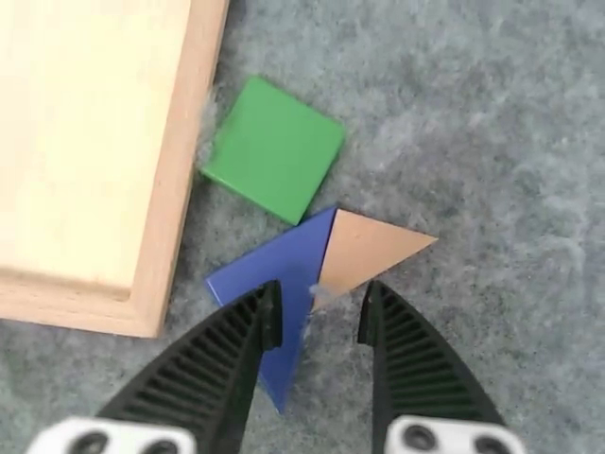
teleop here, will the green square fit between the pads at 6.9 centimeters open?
Yep

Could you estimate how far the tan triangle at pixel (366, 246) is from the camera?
13.9 centimeters

